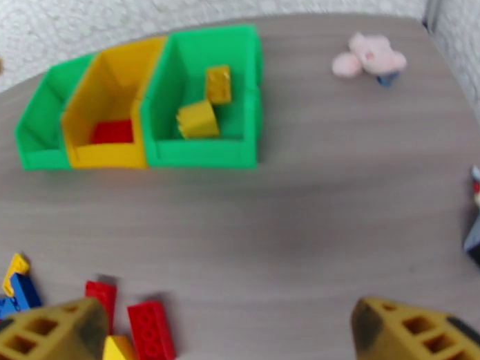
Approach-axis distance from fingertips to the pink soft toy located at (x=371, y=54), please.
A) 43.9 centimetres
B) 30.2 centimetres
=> B
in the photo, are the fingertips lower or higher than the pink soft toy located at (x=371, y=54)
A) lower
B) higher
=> A
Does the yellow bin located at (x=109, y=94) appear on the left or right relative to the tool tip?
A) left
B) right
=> A
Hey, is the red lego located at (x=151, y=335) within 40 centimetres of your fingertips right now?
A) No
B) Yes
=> B
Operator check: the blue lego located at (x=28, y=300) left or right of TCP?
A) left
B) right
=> A
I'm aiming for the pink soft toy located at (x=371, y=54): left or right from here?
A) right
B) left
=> A
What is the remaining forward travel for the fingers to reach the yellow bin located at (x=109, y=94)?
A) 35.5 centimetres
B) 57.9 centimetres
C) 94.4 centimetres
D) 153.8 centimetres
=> A
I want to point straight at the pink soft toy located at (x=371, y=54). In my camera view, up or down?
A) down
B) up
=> B
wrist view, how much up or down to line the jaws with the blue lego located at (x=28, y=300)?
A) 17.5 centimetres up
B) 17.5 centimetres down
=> B
